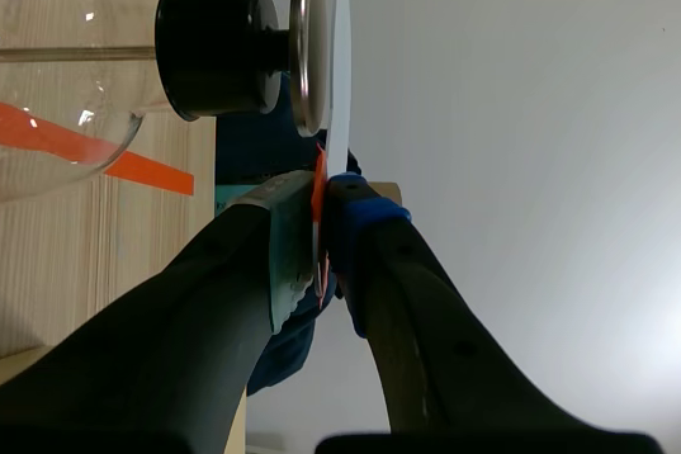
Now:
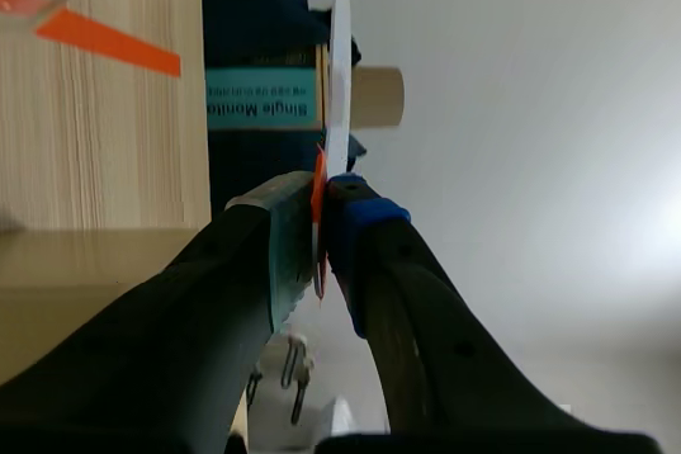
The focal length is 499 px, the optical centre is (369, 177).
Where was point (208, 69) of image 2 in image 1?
[217, 183]
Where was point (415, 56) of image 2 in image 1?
[411, 167]
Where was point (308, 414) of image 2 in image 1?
out of view
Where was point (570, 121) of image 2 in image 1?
[563, 229]
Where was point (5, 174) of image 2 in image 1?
[33, 292]
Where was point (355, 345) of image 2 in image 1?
out of view
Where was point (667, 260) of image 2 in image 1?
[676, 372]
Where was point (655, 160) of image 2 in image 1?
[650, 267]
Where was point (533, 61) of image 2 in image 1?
[524, 172]
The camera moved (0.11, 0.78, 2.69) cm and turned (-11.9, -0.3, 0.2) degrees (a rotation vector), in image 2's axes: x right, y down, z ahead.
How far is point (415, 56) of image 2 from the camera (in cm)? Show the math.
Same point in image 1: (411, 167)
Lens distortion: small
Corrected for the turn = (411, 167) rotated by (11.9, 0.3, -0.2) degrees = (415, 61)
Disparity in y = 61 - 56 = 5 px, too small to triangulate
Depth by eye ~ 111.4 cm
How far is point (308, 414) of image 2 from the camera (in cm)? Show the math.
Same point in image 1: out of view, so can't triangulate
Depth by eye ~ 249.5 cm
